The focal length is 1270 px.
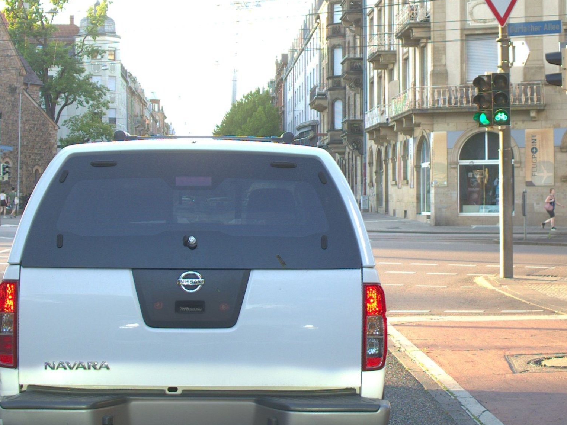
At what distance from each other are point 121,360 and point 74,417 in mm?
312

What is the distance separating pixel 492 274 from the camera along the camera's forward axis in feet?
69.6

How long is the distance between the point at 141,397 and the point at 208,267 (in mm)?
627

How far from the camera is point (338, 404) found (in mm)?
5505

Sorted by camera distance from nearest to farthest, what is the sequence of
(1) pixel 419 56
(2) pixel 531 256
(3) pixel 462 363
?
(3) pixel 462 363, (2) pixel 531 256, (1) pixel 419 56

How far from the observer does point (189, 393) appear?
17.9ft

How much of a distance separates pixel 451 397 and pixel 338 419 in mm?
4232

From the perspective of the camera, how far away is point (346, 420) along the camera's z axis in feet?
17.8

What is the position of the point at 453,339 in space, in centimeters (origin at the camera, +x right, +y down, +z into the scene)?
(168, 125, 1265)

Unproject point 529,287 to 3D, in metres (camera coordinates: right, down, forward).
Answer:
(3.57, 1.08, 18.57)

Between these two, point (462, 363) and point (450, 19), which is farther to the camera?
point (450, 19)

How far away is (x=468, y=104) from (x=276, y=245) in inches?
1763

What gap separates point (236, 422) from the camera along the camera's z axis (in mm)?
5517

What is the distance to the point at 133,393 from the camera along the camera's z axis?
5.46 metres

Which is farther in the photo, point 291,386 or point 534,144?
point 534,144

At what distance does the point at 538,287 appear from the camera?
1843 centimetres

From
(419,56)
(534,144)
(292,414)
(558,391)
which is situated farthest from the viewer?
(419,56)

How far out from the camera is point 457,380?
10201 millimetres

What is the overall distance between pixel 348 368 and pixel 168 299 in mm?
828

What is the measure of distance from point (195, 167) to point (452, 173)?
4625cm

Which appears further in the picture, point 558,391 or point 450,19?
point 450,19

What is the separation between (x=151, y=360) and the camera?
549cm

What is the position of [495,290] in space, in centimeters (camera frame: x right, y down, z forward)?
(303, 111, 1829)
